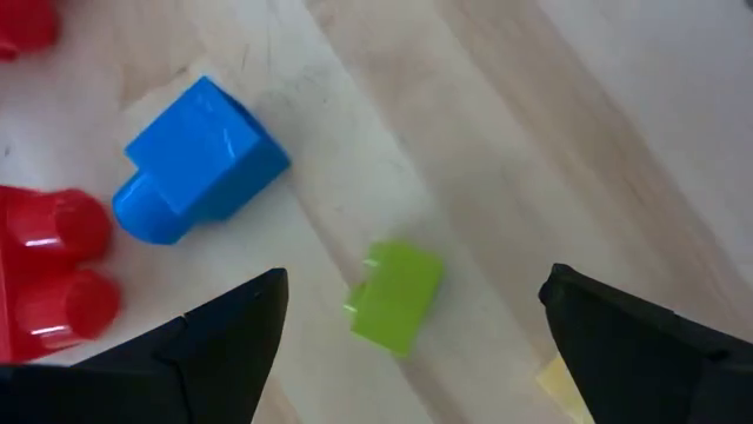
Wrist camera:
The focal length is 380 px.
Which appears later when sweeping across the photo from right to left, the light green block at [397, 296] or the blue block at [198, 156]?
the blue block
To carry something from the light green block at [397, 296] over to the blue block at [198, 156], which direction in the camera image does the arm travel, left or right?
left
